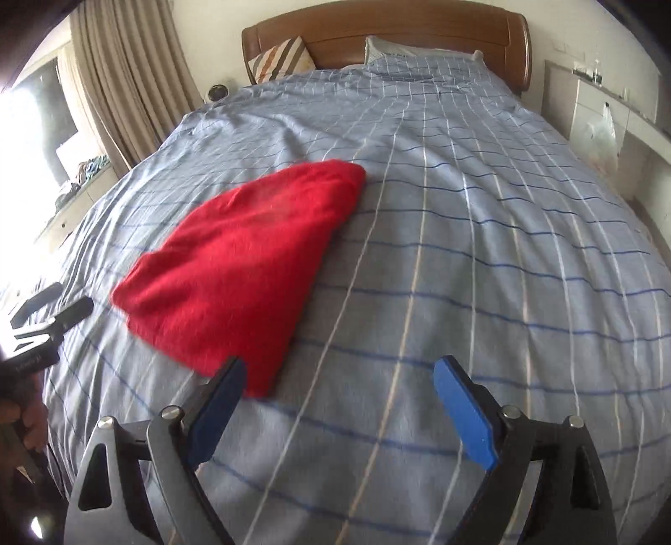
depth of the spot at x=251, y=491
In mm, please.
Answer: 111
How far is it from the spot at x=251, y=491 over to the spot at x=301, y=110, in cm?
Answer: 81.9
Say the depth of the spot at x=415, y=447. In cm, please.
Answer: 12.1
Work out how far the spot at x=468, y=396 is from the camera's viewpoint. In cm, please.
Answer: 7.6
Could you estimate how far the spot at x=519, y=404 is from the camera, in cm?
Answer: 12.4
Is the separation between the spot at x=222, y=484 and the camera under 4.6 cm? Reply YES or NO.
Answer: NO
